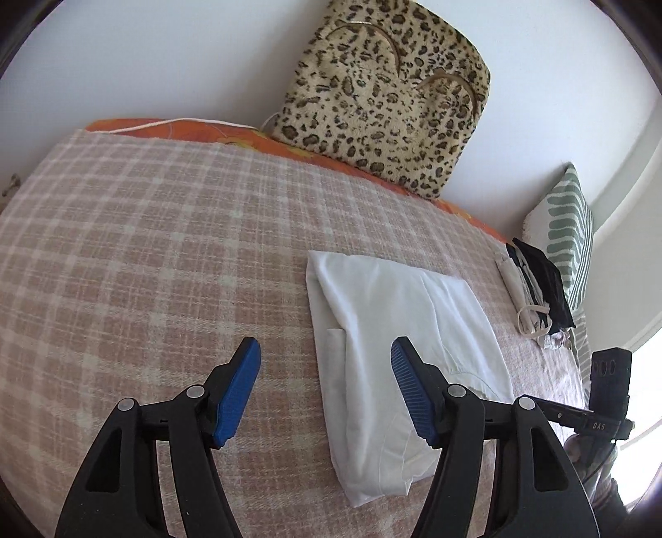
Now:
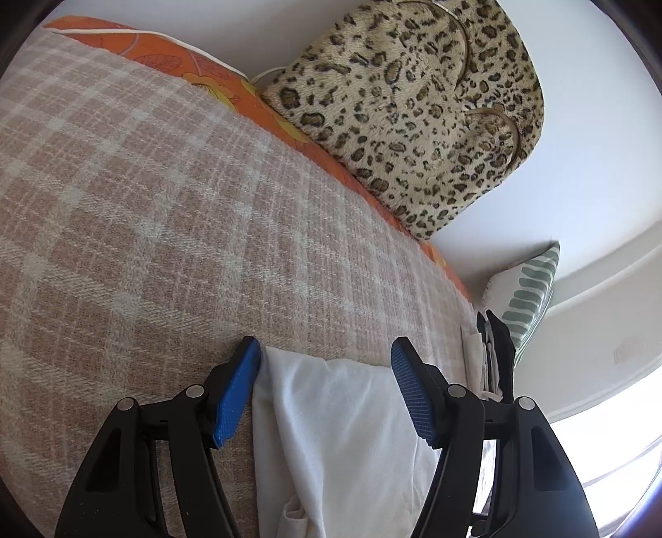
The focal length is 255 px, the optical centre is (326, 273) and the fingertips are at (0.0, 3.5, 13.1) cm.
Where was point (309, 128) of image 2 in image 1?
[311, 146]
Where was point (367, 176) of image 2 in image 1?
[365, 164]
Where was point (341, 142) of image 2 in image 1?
[337, 147]
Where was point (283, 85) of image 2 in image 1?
[281, 125]
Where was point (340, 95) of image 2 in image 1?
[321, 117]
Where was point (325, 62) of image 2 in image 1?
[301, 99]
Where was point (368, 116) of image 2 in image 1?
[346, 123]
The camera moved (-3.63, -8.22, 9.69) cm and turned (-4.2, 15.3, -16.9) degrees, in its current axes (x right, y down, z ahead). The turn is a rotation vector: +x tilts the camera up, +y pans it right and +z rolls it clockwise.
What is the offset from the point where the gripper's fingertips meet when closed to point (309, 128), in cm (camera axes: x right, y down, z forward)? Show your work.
Same point in image 1: (311, 146)
Lens distortion: too large to triangulate
Depth: about 25.2 cm
Right of the camera: about -1.9 cm
Down from the camera: about -16.3 cm
Offset = (right, down, depth) - fingertips = (-1.9, -16.3, 25.2) - (0.0, 3.5, 13.1) = (-1.9, -19.8, 12.1) cm
Between the fingers? no
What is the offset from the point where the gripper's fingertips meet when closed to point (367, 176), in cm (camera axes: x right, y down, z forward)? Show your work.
Same point in image 1: (365, 164)
Lens distortion: too large to triangulate
Depth: about 30.8 cm
Right of the camera: about 5.2 cm
Down from the camera: about -12.5 cm
Offset = (right, down, depth) - fingertips = (5.2, -12.5, 30.8) - (0.0, 3.5, 13.1) = (5.2, -16.0, 17.7) cm
Between the fingers? no
